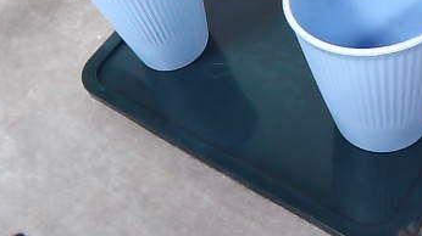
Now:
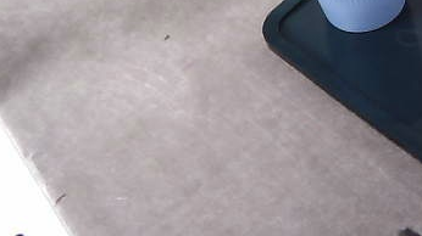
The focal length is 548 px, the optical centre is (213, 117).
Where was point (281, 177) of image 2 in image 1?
[115, 222]
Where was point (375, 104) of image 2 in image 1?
[193, 135]
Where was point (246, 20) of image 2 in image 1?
[66, 71]
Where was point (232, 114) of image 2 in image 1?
[61, 168]
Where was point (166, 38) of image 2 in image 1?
out of view
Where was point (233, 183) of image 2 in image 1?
out of view
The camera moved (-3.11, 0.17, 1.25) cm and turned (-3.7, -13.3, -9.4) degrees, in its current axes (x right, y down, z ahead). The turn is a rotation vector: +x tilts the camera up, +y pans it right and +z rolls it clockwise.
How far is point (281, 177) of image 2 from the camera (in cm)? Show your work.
Match in image 1: (115, 222)
Lens distortion: small
Corrected for the turn = (115, 222) rotated by (3.7, 13.3, 9.4) degrees = (231, 178)
Shift in x = 231 − 281 = -50 px
Pixels from centre = 231 − 213 = 18 px
Depth = (focal length × move right − pixels from centre × move ahead) / shift = (548 × (-3.11) − 18 × 1.25) / (-50) = (-1704.28 − 22.5) / (-50) = -1726.78 / (-50) = 34.5 cm
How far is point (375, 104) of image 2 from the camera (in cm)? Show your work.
Match in image 1: (193, 135)
Lens distortion: small
Corrected for the turn = (193, 135) rotated by (3.7, 13.3, 9.4) degrees = (321, 107)
Shift in x = 321 − 375 = -54 px
Pixels from centre = 321 − 213 = 108 px
Depth = (focal length × move right − pixels from centre × move ahead) / shift = (548 × (-3.11) − 108 × 1.25) / (-54) = (-1704.28 − 135) / (-54) = -1839.28 / (-54) = 34.1 cm
